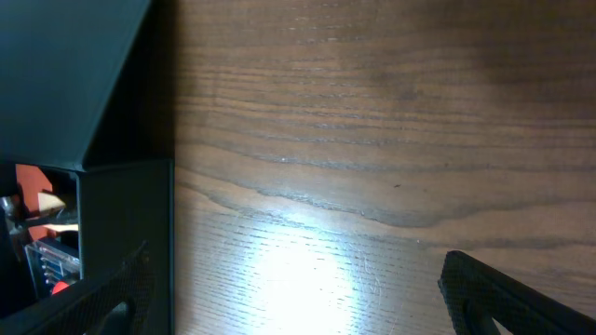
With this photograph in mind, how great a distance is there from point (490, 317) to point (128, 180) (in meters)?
0.225

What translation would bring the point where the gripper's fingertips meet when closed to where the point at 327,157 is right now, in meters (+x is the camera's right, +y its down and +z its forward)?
(0.023, -0.041, 0.122)

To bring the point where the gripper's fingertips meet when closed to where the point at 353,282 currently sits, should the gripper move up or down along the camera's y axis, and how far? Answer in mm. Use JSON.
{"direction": "down", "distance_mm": 51}

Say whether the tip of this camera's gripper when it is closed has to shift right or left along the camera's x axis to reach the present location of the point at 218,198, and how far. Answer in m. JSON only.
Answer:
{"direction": "left", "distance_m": 0.063}

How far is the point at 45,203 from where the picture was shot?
27.9 cm

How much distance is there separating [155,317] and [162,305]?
0.010 m

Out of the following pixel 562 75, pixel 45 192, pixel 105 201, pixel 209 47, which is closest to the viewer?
pixel 562 75

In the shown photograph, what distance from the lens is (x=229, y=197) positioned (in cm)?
24.5

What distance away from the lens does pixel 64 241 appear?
0.943ft

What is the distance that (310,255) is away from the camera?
0.751 ft

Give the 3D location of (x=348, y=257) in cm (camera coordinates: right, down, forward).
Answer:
(3.9, 6.6, 22.0)

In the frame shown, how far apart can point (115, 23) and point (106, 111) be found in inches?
3.09

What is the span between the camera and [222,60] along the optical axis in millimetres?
232

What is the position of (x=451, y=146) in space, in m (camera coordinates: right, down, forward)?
(0.099, -0.013, 0.191)

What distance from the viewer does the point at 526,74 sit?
0.174 meters

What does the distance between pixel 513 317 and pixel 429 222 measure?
143mm

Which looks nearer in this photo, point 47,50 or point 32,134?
point 32,134

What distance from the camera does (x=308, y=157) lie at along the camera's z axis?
0.221 meters

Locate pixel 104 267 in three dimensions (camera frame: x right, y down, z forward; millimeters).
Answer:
(-132, 70, 207)

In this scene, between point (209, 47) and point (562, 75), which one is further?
point (209, 47)

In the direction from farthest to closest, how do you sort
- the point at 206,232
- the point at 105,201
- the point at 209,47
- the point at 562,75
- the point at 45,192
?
the point at 45,192 > the point at 206,232 > the point at 209,47 > the point at 105,201 > the point at 562,75

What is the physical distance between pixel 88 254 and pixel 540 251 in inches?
11.24

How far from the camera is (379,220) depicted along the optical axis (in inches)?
8.28

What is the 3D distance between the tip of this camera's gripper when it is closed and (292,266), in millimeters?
147

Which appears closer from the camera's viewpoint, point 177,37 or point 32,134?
point 32,134

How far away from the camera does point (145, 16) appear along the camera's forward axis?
0.741 ft

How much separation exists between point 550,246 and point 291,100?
0.188 m
